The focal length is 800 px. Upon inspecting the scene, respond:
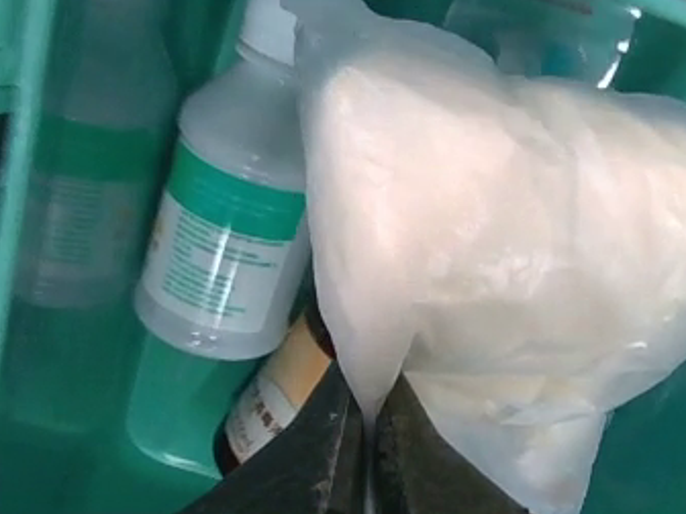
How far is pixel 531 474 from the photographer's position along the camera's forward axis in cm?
15.0

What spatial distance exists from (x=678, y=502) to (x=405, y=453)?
5.08 inches

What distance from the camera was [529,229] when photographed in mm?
108

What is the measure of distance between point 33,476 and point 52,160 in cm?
9.5

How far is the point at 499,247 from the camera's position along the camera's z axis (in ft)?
0.354

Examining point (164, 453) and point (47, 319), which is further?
point (164, 453)

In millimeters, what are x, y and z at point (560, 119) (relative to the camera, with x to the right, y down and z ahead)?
(30, -19, 111)

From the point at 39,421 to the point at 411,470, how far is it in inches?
4.45

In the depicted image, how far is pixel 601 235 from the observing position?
111 millimetres

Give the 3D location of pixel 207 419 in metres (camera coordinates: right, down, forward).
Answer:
(-0.048, 0.057, 0.284)

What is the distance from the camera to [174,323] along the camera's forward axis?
0.216 meters

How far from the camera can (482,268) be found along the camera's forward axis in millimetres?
108

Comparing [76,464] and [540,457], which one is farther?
[76,464]

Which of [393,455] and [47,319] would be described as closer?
[393,455]

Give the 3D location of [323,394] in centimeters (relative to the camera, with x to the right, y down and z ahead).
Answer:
(-0.3, 2.1, 12.2)

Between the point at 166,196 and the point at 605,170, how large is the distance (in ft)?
0.424

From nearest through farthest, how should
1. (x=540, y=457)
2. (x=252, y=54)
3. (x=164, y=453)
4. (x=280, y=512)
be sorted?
(x=280, y=512), (x=540, y=457), (x=252, y=54), (x=164, y=453)

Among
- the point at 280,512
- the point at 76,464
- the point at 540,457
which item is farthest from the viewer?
the point at 76,464

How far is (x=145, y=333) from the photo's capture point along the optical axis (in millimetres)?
267

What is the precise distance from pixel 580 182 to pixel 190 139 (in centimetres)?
11.5

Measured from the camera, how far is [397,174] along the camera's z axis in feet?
0.341

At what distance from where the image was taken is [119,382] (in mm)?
265

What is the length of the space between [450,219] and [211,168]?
10.5cm
